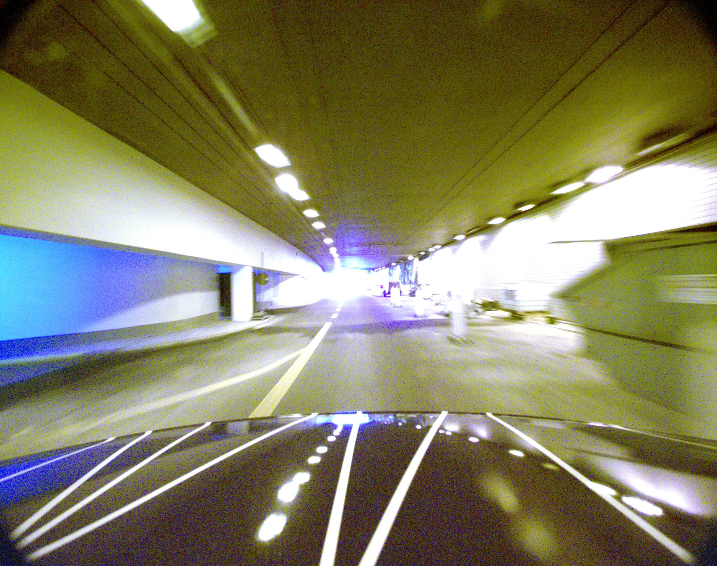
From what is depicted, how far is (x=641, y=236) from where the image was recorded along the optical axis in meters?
6.33

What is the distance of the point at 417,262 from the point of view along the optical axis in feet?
92.5

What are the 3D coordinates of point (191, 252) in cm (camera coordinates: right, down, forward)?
(-465, -93, 696)

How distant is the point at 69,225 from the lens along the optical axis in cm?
404

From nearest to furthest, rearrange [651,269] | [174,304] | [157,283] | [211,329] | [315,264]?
[651,269]
[157,283]
[174,304]
[211,329]
[315,264]

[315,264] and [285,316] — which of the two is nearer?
[285,316]

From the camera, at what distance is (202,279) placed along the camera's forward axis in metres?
9.85

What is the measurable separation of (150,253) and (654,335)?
8.59 m

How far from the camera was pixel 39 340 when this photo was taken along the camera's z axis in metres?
6.34

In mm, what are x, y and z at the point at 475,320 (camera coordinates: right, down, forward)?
(4762, 1433, 10355)

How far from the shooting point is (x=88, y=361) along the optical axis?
6093 millimetres

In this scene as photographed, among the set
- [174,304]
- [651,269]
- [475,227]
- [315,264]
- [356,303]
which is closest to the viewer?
[651,269]

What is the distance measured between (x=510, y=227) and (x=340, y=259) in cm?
1903

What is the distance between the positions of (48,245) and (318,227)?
829 cm

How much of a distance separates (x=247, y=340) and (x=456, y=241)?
15.1 meters

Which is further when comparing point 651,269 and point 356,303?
point 356,303

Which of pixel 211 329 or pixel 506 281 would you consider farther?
pixel 506 281

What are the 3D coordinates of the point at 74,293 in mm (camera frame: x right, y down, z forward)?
(-7497, 208, 6607)

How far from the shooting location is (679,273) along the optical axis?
267 cm

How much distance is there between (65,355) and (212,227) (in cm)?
487

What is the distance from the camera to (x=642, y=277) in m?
3.03

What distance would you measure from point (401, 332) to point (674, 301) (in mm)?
6254

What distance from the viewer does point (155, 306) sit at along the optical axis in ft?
26.0
